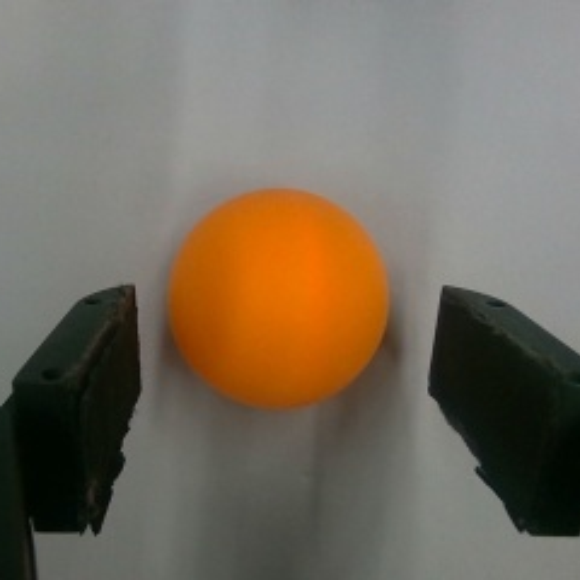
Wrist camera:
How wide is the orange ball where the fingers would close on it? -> about 39 millimeters
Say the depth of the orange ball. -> about 85 millimeters
